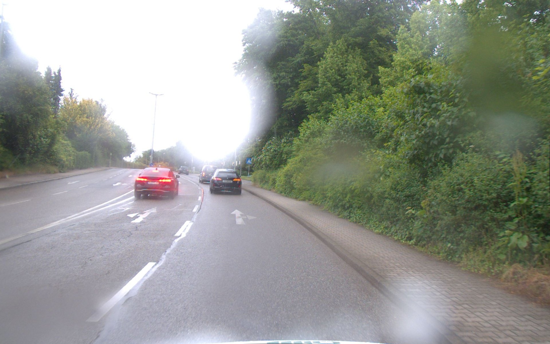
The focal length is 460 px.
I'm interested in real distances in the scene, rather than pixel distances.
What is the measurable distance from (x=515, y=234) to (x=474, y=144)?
231cm

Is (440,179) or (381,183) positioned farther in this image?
(381,183)

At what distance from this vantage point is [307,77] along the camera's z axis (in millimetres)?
39818

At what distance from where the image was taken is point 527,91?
316 inches

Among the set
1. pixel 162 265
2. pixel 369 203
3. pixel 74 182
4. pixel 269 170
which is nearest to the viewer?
pixel 162 265

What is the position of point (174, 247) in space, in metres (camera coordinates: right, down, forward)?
(-2.04, 1.44, 8.94)

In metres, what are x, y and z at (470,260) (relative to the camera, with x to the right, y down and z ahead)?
(3.02, 1.38, 7.33)

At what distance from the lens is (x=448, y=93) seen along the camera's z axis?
9.67m

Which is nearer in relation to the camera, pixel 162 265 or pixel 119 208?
pixel 162 265

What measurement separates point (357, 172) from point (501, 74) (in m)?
4.95

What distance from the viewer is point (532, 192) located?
22.0ft

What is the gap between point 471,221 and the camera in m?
7.32

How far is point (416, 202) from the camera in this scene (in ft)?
32.0

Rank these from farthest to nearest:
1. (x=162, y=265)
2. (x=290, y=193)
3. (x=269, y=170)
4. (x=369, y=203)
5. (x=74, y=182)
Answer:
(x=269, y=170), (x=74, y=182), (x=290, y=193), (x=369, y=203), (x=162, y=265)

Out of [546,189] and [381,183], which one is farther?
[381,183]

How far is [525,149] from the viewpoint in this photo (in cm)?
773

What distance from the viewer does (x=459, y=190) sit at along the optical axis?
7711 mm

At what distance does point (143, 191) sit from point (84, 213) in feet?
19.0

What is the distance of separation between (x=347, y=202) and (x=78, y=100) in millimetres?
72060

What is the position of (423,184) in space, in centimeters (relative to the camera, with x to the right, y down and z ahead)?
(299, 29, 962)

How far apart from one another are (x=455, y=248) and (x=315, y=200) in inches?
504

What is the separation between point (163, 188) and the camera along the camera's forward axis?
826 inches

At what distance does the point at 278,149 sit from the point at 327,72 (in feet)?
28.7
